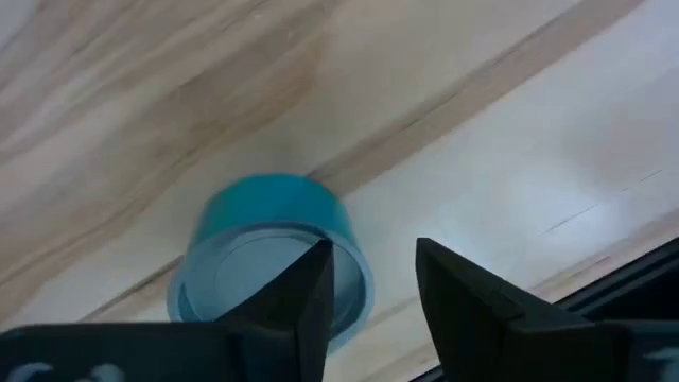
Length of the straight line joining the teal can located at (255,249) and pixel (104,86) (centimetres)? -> 6.9
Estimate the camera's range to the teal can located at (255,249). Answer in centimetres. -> 12.5
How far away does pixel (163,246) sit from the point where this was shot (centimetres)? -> 12.2
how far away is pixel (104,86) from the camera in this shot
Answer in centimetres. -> 9.8
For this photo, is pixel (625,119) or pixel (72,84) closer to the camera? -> pixel (72,84)
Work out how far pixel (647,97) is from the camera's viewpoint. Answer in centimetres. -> 13.9
